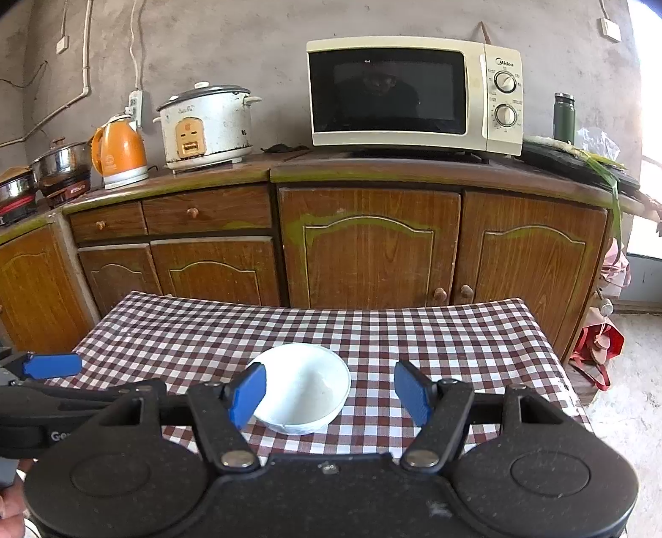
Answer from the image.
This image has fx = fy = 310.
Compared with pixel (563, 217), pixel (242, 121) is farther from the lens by 26.3 centimetres.
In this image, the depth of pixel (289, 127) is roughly 102.4 centimetres.
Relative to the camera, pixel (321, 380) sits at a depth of 38.8 centimetres.
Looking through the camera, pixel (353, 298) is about 70.2 centimetres away.
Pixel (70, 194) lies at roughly 87.1 centimetres from the camera.
